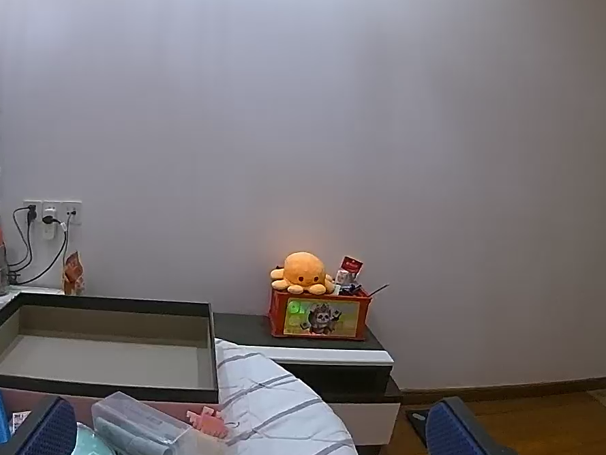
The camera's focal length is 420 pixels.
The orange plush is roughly 0.19 metres across.
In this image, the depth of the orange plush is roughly 1.37 metres.
